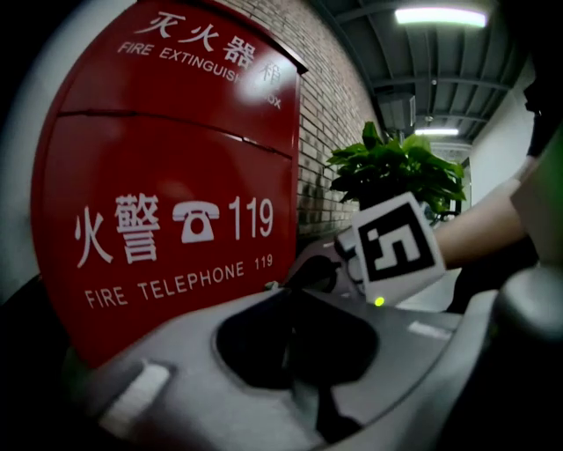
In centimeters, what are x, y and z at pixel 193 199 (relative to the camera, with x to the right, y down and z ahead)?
(-9.4, -2.3, 11.5)

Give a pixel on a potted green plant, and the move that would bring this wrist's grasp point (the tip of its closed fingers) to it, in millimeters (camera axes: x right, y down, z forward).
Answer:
[400, 166], offset (317, -214, 186)

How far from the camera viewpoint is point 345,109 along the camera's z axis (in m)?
0.848

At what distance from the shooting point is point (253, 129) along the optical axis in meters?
0.152

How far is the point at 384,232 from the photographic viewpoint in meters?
0.088

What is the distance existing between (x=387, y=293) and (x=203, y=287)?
0.579 ft

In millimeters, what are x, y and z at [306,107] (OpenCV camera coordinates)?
(91, -545, 510)

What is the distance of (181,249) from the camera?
111mm

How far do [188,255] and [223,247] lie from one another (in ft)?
0.127

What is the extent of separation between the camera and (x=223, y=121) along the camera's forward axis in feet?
0.401

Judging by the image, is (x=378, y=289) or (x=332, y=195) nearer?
(x=378, y=289)

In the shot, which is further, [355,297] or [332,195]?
[332,195]

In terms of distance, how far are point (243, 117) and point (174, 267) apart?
18.9 cm

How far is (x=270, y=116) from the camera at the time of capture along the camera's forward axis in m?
0.166

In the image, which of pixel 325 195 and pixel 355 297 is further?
pixel 325 195

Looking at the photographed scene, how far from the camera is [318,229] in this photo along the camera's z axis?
69.4 cm

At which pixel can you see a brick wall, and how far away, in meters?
[329, 133], 0.680 meters

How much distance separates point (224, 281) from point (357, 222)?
16.4 centimetres

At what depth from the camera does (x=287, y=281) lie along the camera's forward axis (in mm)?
184
